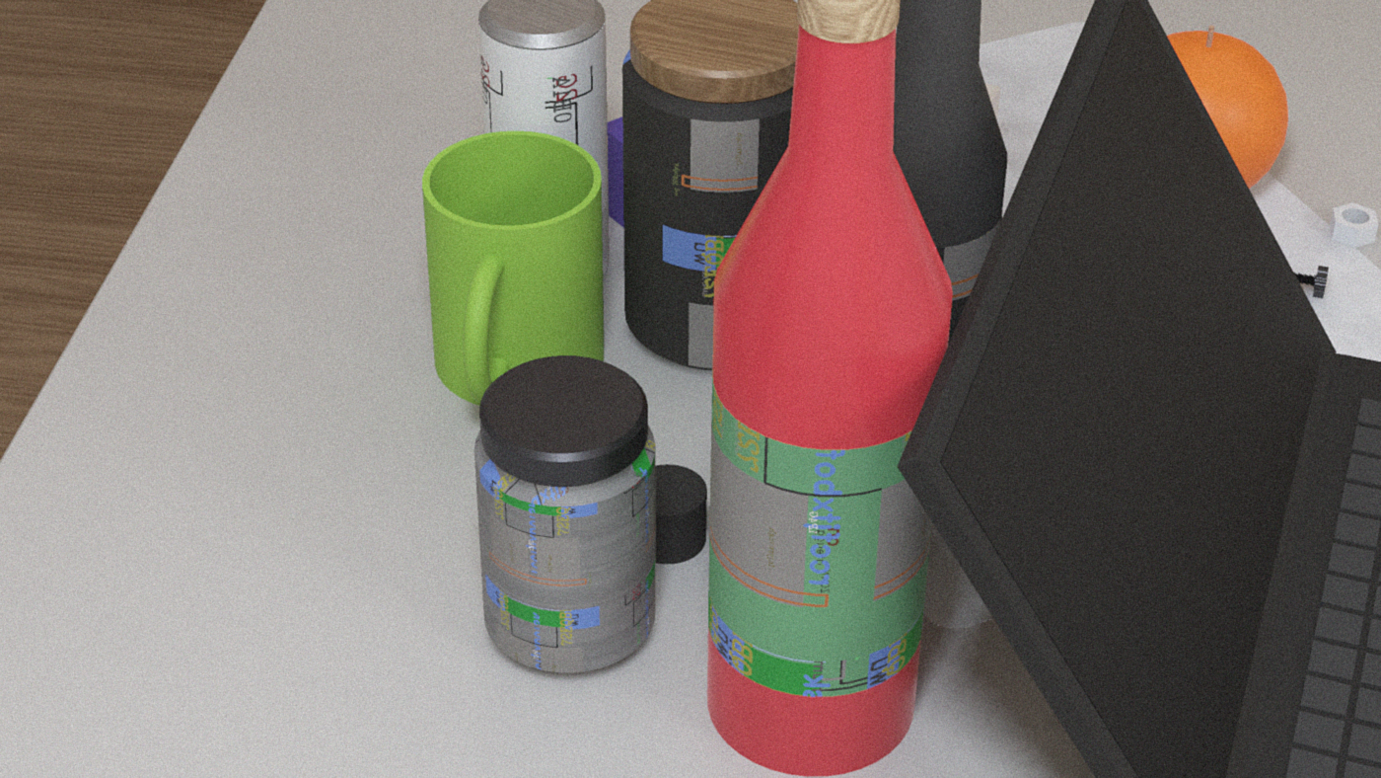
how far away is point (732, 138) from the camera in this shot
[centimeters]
97.9 cm
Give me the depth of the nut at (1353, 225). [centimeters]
113.0 cm
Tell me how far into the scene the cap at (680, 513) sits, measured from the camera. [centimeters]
94.7 cm
